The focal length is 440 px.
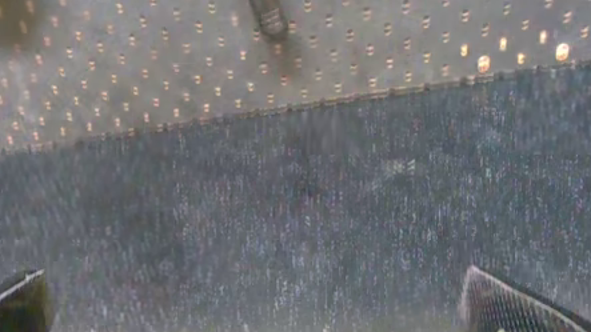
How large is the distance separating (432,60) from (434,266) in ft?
0.517

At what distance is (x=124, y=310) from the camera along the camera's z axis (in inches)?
9.18

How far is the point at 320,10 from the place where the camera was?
0.960 ft

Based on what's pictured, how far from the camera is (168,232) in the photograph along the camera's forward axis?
0.268 metres

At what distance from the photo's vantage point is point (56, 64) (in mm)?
314

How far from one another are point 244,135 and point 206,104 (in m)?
0.043

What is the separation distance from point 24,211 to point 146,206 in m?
0.099

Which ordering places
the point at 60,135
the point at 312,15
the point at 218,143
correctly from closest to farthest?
the point at 312,15 → the point at 218,143 → the point at 60,135

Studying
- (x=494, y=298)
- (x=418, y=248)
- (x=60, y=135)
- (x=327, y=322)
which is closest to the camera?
(x=494, y=298)

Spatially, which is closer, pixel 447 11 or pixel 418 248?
pixel 418 248

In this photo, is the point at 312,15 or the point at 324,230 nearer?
the point at 324,230

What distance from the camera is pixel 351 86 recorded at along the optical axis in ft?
1.076

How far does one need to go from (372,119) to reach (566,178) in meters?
0.119

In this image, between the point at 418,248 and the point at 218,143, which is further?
the point at 218,143

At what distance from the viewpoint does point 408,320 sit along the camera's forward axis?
206 millimetres

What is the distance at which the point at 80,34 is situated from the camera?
299 millimetres

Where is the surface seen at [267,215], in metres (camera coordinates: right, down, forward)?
(-0.018, 0.030, 0.266)

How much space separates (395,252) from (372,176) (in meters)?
0.056

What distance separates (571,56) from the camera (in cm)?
31.8

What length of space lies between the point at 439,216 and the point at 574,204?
2.60 inches

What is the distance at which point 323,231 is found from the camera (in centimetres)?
25.0

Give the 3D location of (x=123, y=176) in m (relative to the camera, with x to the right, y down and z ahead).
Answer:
(-0.128, 0.008, 0.315)

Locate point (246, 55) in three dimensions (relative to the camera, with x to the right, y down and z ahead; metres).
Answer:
(-0.036, -0.081, 0.313)
